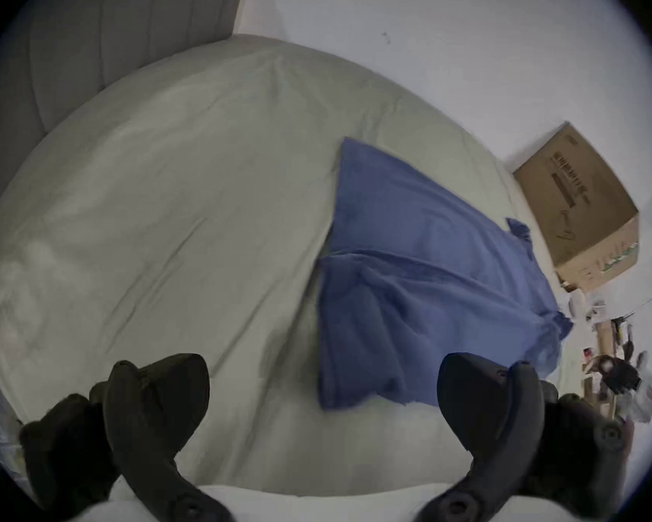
camera distance: the spot at pixel (446, 229) less than the spot at pixel (263, 362)?
No.
How distant is the spot at pixel (469, 296) from the spot at pixel (263, 362) in mm? No need to be exact.
Approx. 247 mm.
Tell me how far into the scene the spot at pixel (133, 219) sits, measured from the camera. (Unit: mm) No need to be exact.
Approx. 142 mm.
What distance is there between the spot at pixel (446, 229) and the spot at pixel (444, 136) in mm? No need to be exact.
Approx. 425 mm.
Can you estimate how far the spot at pixel (158, 215) is from the spot at pixel (298, 385) in mm? No need to be exact.
Approx. 182 mm.
For this image, determine the depth of the spot at pixel (444, 136). (Unit: mm) No need to be exact.
Approx. 510 mm.
How far away does the spot at pixel (298, 385) sit from the point where this was shot in mm? No need to be exact.
Approx. 140 mm.
depth of the spot at pixel (158, 215)
(Unit: mm) No need to be exact.
Approx. 153 mm.
